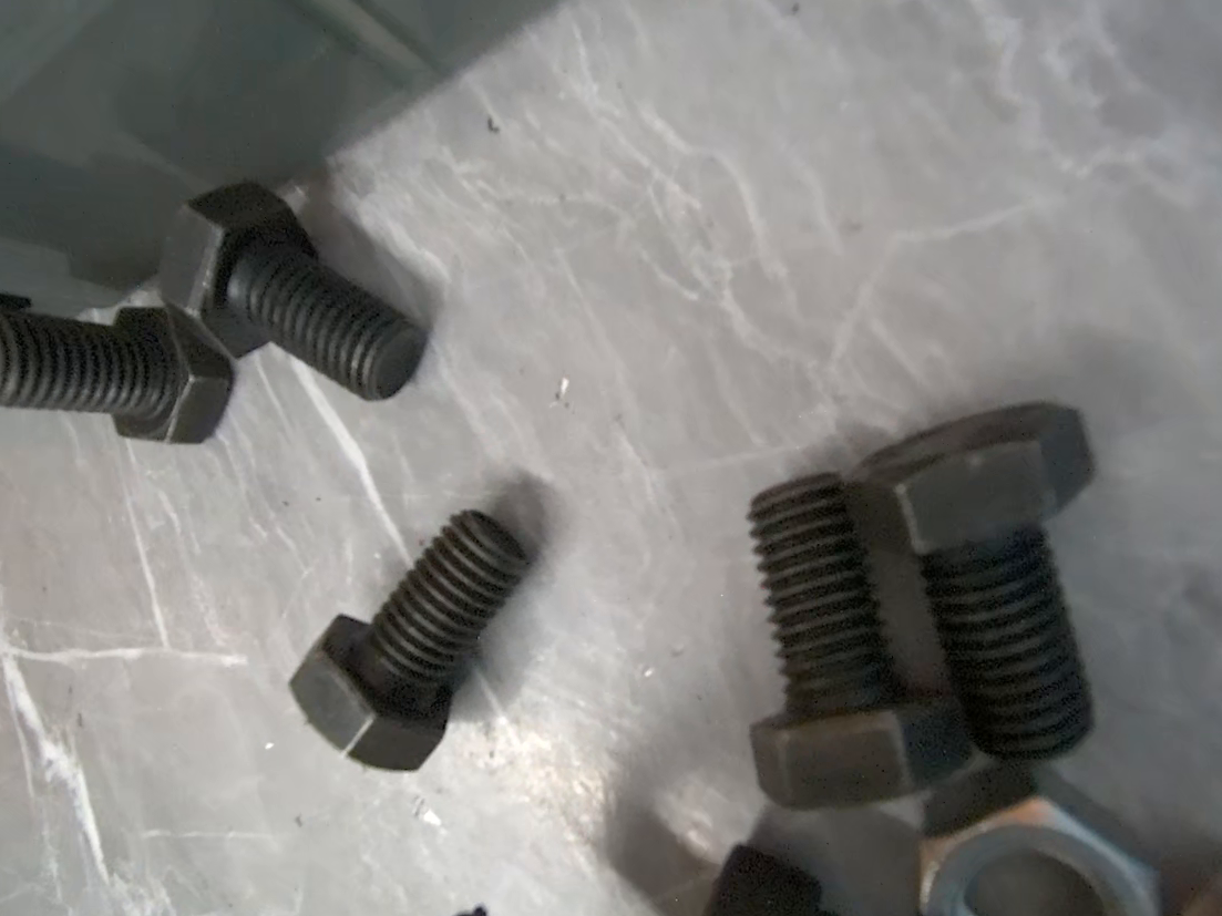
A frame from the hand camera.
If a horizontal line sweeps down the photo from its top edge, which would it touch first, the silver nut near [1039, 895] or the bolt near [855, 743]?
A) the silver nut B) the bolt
B
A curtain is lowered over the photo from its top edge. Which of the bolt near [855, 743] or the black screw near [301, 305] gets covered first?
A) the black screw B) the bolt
A
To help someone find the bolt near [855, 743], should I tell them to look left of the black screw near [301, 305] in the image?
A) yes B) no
B
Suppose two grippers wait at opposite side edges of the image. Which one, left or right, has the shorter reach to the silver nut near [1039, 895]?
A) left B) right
B
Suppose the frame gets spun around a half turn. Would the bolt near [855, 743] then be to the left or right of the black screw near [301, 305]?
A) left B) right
A
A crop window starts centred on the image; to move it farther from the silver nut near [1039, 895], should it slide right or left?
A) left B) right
A
